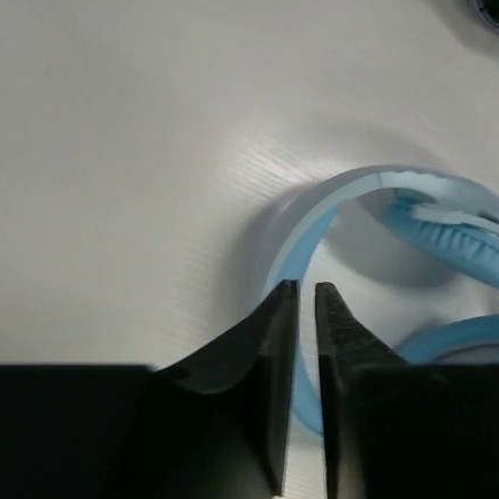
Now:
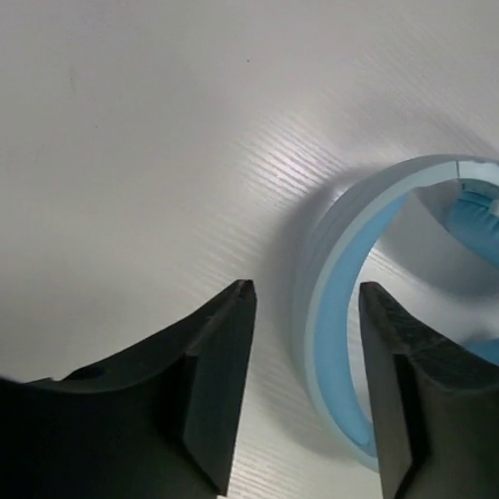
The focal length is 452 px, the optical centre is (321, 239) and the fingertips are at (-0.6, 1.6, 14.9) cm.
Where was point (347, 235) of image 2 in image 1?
[288, 244]
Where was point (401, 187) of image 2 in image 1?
[331, 201]
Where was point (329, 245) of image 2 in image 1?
[273, 256]
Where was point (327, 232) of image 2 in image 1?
[272, 242]
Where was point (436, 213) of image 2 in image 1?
[379, 216]
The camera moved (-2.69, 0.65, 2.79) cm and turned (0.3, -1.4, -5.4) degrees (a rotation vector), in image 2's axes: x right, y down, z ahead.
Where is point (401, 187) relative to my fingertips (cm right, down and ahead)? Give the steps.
Match in image 1: (331, 201)
Lens distortion: small
With the camera's turn undone = (331, 201) rotated by (-0.3, 1.4, 5.4) degrees = (345, 205)
Shift in x = 345 − 401 = -56 px
Pixels from centre = 345 − 321 = 24 px
Depth = (focal length × move right − pixels from centre × move ahead) / shift = (452 × (-2.69) − 24 × 2.79) / (-56) = (-1215.88 − 66.96) / (-56) = -1282.84 / (-56) = 22.9 cm
Right of the camera = (x − centre x) × depth / focal length = (401 − 321) × 22.9 / 452 = 4.1 cm
Down from the camera = (y − centre y) × depth / focal length = (187 − 239) × 22.9 / 452 = -2.6 cm
Offset = (right, down, depth) − fingertips = (4.1, -2.6, 22.9) − (-0.6, 1.6, 14.9) = (4.7, -4.2, 8.0) cm
Between the fingers? no
